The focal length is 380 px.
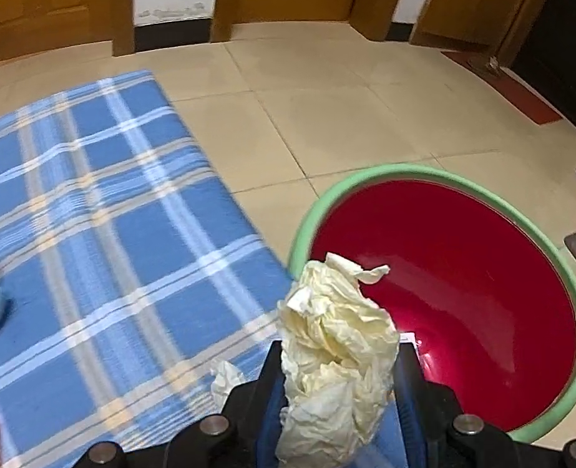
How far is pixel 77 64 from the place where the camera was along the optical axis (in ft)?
4.543

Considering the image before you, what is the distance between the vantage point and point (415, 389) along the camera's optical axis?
84 mm

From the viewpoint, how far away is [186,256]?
0.211 m

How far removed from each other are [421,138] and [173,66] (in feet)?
3.387

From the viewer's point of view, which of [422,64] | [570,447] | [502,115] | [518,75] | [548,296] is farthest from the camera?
[518,75]

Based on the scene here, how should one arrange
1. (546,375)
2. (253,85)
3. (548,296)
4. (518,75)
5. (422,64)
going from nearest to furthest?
(546,375) < (548,296) < (253,85) < (422,64) < (518,75)

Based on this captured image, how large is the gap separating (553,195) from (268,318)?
5.068ft

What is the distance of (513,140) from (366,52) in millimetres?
854

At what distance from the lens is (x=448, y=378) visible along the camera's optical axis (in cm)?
42.3

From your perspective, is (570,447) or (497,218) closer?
(570,447)

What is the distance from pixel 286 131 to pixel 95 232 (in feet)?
3.543

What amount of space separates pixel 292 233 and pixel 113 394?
82.5 cm

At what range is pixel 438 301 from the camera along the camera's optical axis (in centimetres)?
42.8

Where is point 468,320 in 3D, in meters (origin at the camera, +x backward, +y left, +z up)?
(-0.402, -0.208, -0.101)

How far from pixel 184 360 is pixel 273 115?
1.206 meters

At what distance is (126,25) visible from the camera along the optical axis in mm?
1362

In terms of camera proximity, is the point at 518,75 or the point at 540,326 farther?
the point at 518,75

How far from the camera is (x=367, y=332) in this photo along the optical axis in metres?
0.099

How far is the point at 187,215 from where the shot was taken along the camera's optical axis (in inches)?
9.03

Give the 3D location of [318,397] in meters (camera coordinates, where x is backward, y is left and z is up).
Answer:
(-0.084, -0.006, -0.038)

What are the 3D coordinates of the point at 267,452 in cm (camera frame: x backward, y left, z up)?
(-7.4, 0.6, -4.7)

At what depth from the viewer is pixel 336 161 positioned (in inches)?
46.21

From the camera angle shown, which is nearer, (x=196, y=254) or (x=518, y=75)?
(x=196, y=254)
